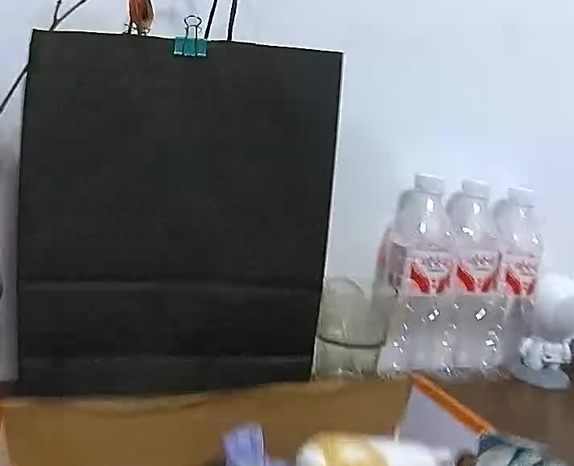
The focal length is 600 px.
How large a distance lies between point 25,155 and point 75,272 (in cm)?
10.1

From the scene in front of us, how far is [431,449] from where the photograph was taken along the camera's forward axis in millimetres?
410

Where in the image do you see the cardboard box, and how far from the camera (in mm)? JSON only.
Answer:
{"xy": [200, 423], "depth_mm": 410}

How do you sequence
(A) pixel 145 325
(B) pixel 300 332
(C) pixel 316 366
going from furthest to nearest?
(C) pixel 316 366 > (B) pixel 300 332 > (A) pixel 145 325

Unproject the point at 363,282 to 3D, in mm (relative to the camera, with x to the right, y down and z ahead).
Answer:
(85, 54, 662)

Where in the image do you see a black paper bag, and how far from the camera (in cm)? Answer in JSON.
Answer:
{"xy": [175, 205], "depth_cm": 47.1}

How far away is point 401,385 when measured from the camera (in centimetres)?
47.4

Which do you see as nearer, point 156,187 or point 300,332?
point 156,187

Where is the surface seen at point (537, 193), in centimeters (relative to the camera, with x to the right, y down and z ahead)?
(31.1, -5.8, 70.5)

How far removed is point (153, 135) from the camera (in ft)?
1.509

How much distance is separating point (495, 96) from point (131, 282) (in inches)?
18.19

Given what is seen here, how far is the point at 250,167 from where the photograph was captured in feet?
1.583

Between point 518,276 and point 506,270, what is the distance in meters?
0.017

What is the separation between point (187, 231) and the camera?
47.6 centimetres

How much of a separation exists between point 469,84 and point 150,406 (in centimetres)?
49.1

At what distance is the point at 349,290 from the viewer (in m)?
0.644

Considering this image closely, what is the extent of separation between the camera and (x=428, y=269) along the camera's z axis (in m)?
0.615

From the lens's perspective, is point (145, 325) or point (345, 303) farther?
point (345, 303)

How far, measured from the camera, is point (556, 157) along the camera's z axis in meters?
0.705
